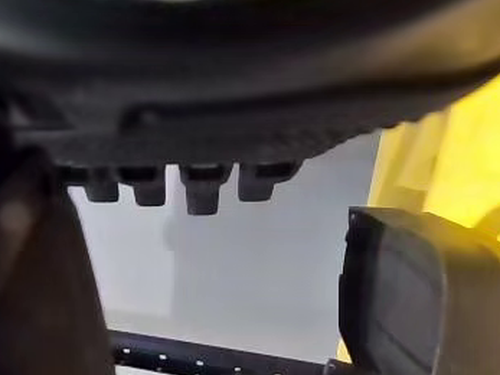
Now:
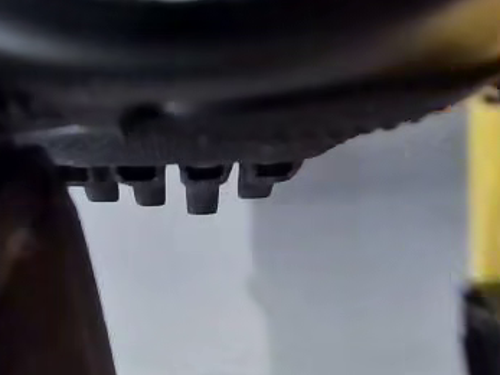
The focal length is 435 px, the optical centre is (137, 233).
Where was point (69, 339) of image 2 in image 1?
on the gripper
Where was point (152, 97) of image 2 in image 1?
on the gripper
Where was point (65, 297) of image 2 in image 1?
on the gripper
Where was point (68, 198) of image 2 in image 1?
on the gripper
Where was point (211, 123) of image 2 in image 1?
on the gripper
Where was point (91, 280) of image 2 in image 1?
on the gripper
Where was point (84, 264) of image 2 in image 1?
on the gripper
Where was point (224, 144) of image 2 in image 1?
on the gripper
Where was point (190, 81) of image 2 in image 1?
on the gripper
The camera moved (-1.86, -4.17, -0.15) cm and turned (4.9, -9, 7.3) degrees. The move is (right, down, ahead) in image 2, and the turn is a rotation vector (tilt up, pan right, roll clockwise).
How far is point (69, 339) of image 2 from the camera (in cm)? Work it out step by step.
Same point in image 1: it moves with the camera, so can't triangulate
Depth by eye ~ 6.5 cm
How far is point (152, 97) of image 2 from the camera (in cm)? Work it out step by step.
Same point in image 1: it moves with the camera, so can't triangulate
Depth by eye ~ 6.2 cm
